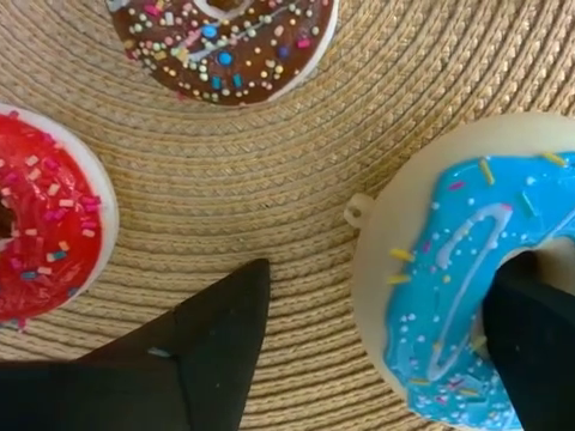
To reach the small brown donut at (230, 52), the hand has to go left.
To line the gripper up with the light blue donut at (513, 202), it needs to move 0.024 meters right.
